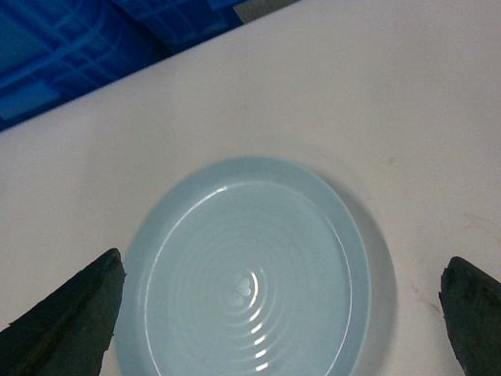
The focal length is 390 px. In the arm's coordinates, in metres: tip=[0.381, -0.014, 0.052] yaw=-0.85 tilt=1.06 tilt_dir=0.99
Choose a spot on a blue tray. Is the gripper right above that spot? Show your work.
Blue tray: at (250, 274)
Spot straight below the gripper: (374, 323)
Offset right in the image: about -0.077 m
Offset up in the image: about 0.034 m
Image right, in the arm's axes = (cos(yaw), sin(yaw)) = (cos(-0.85), sin(-0.85)) = (0.660, -0.751)
Image up, in the arm's axes = (-sin(yaw), cos(yaw)) = (0.751, 0.660)
Move = offset right * image right + offset up * image up = -0.077 * (0.660, -0.751) + 0.034 * (0.751, 0.660) = (-0.025, 0.080) m
New position = tip + move = (0.381, -0.014) + (-0.025, 0.080) = (0.356, 0.066) m
Length of the move = sqrt((-0.025)^2 + 0.080^2) = 0.084 m
Lined up (within 0.02 m)? 0.084 >= 0.02, so no
